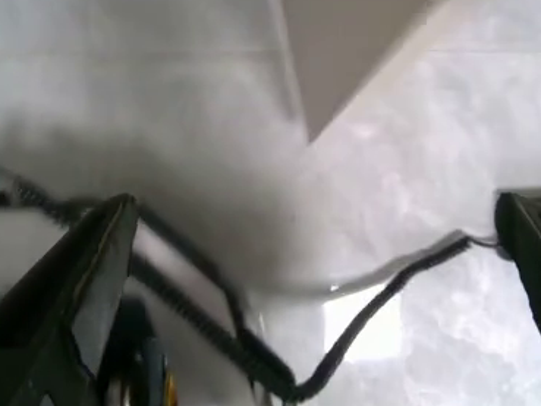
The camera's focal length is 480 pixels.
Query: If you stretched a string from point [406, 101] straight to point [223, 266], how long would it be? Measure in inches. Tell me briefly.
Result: The real-world distance between point [406, 101] and point [223, 266] is approximately 15.4 inches.
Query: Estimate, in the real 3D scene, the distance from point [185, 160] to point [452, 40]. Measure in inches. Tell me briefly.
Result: As the crow flies, point [185, 160] to point [452, 40] is 18.1 inches.
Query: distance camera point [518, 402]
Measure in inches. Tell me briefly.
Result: Looking through the camera, point [518, 402] is about 30.7 inches away.
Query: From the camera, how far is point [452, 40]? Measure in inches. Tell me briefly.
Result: The range from the camera to point [452, 40] is 29.5 inches.
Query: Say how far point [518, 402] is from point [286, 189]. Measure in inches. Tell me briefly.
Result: The distance separating point [518, 402] and point [286, 189] is roughly 20.9 inches.
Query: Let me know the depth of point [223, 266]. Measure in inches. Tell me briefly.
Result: The z-distance from the camera to point [223, 266] is 30.5 inches.
